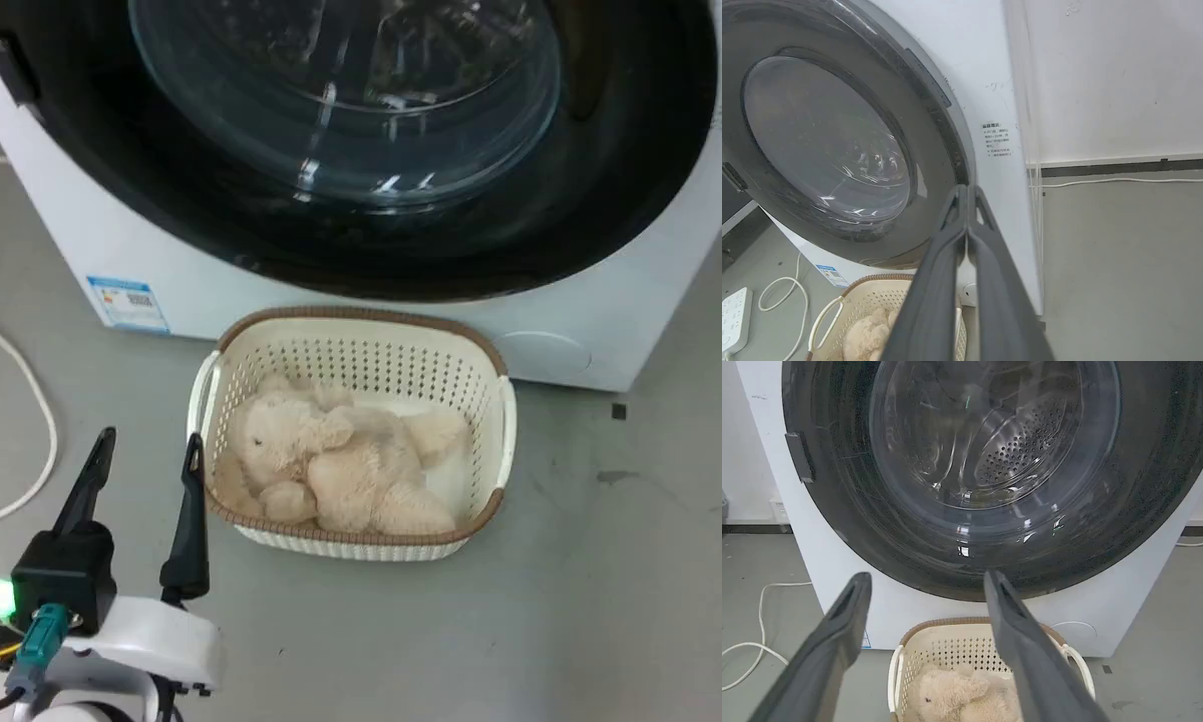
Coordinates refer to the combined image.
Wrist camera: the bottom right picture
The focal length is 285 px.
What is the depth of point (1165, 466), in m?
0.321
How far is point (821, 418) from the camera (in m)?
0.336
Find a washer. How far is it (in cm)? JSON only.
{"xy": [888, 602], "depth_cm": 53.7}
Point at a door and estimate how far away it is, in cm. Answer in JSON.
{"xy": [892, 535], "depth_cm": 41.8}
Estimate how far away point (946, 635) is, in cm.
54.8
